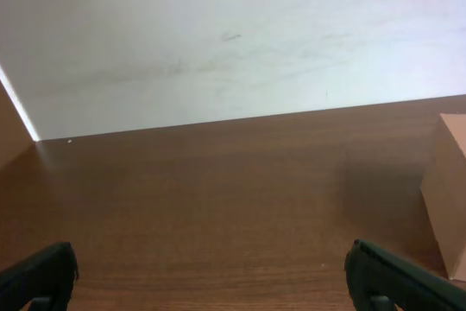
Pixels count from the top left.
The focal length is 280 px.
1. Sideways distance, fingertips to the box at x=455, y=187?
Right: 0.216 m.
2. Looking down the gripper's axis, how far ahead of the tips is the box at x=455, y=187?
0.142 m.
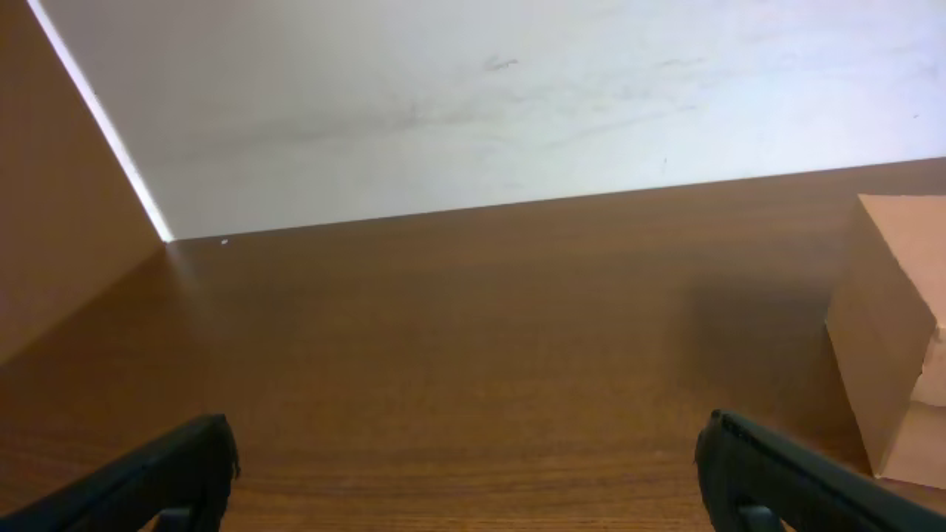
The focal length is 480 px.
3. Sideways distance, fingertips to the box at x=884, y=319?
Right: 0.216 m.
4. Looking down the gripper's axis, how far ahead of the tips is the box at x=884, y=319?
0.142 m.
